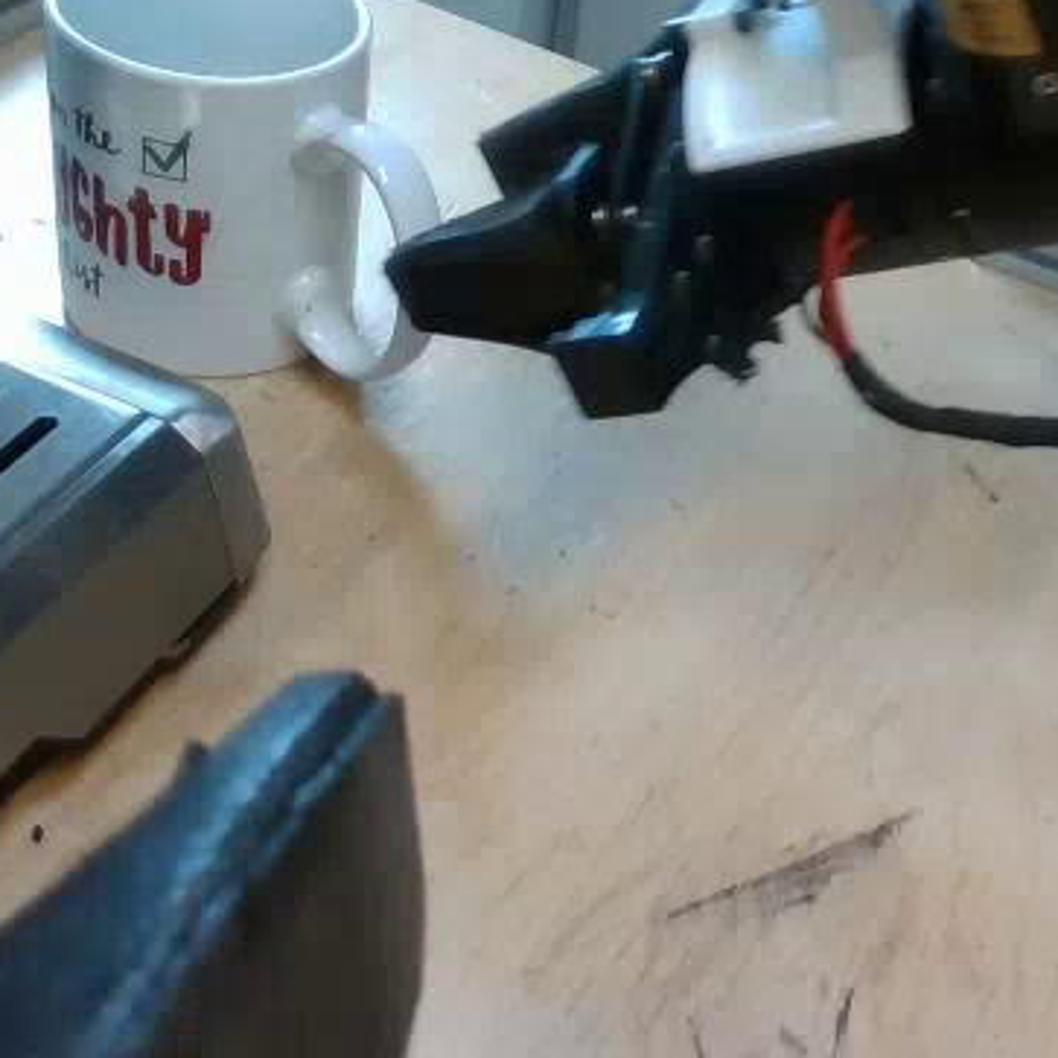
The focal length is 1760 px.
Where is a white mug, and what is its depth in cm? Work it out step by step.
Location: (187, 211)
Edges: (52, 168), (410, 151)
Span in pixels = sqrt((410 - 52)^2 + (168 - 151)^2) = 358 px
Actual span: about 9.6 cm
Distance from the camera = focal length * actual span / span in pixels = 1760 * 9.6 / 358 = 47.2 cm
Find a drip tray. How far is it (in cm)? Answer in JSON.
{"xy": [45, 505], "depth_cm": 36.3}
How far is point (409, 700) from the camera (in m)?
0.417
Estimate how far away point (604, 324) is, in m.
0.357
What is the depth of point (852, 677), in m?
0.452
